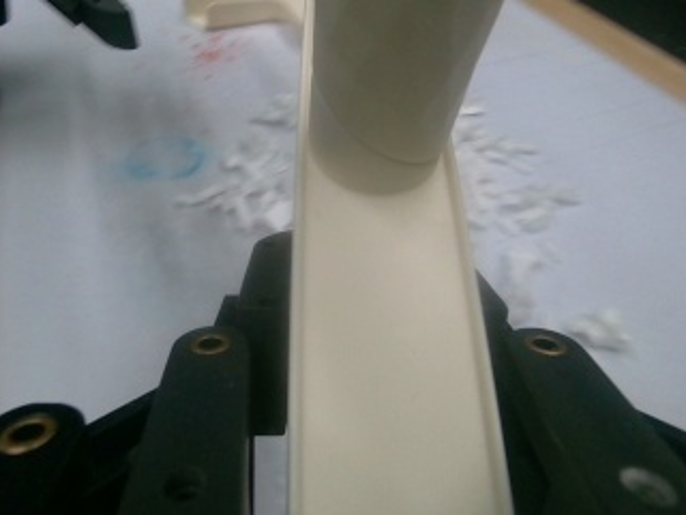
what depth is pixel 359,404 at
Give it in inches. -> 2.7 inches from the camera.
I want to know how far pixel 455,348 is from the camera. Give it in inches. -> It's roughly 3.0 inches from the lens.
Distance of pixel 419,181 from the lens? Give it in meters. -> Depth: 0.097 meters.
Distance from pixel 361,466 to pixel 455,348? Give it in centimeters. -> Close to 2.4 centimeters.
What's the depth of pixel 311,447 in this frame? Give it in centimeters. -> 6.5 centimeters, roughly.
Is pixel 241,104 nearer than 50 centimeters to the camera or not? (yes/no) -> yes
